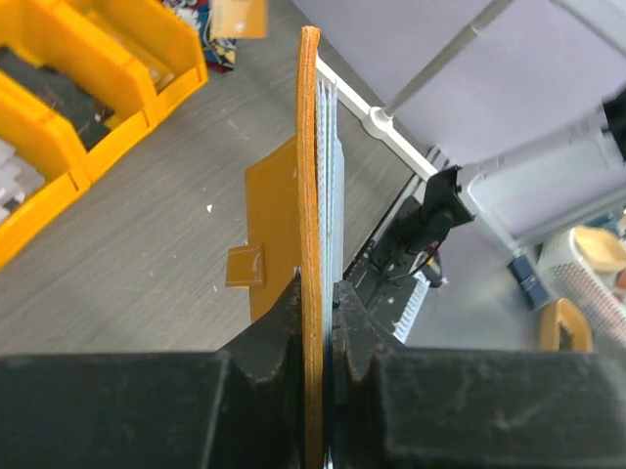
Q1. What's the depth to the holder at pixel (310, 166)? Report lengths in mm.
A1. 103 millimetres

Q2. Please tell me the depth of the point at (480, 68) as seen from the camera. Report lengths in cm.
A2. 79 centimetres

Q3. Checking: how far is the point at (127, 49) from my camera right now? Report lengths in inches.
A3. 22 inches

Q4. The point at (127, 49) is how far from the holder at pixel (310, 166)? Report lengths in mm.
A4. 562 millimetres

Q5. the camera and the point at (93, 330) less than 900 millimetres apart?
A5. yes

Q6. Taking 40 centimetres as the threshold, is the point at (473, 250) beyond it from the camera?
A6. yes

